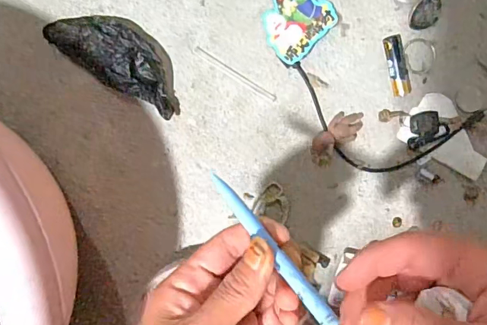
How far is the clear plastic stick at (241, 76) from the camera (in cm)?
36.8
